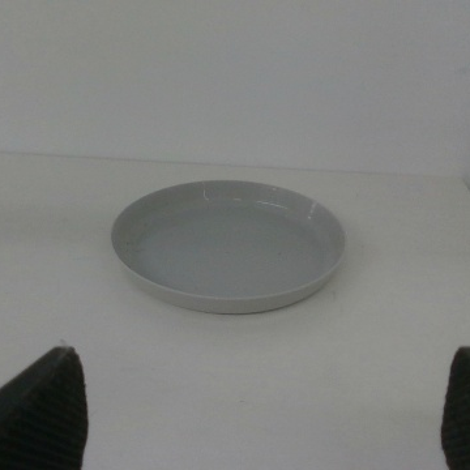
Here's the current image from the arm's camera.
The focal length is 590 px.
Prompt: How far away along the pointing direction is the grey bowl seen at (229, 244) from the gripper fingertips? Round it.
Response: 35 centimetres

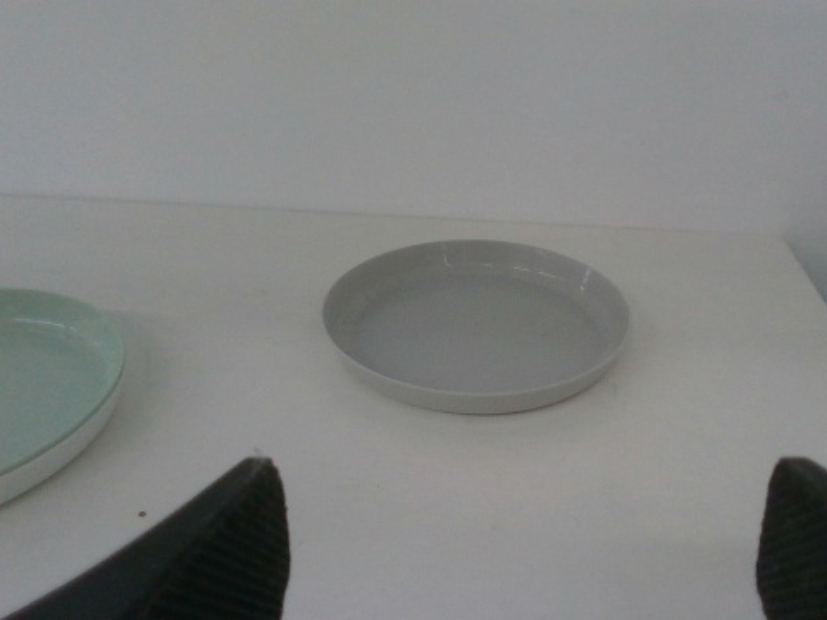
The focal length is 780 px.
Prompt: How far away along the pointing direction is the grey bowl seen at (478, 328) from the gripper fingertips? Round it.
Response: 34 centimetres

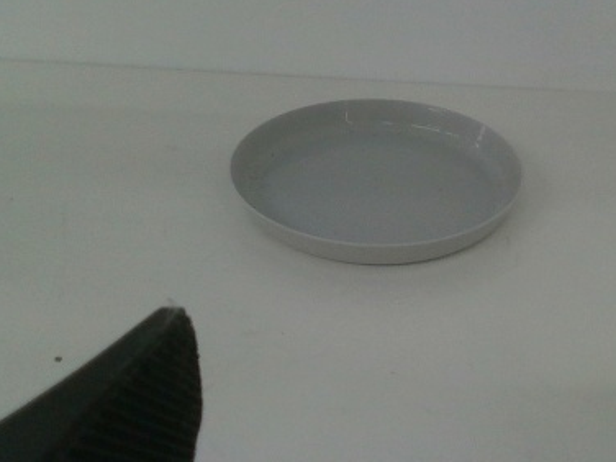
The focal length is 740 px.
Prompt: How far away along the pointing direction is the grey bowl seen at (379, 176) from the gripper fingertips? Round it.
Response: 35 centimetres

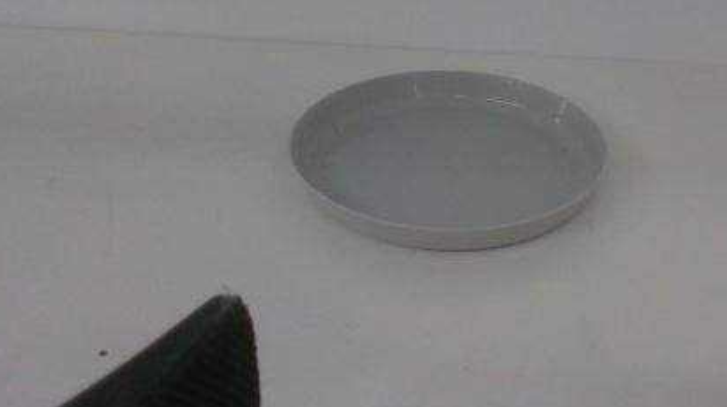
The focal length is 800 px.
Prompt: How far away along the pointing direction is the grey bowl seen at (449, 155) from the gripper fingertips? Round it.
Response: 35 centimetres

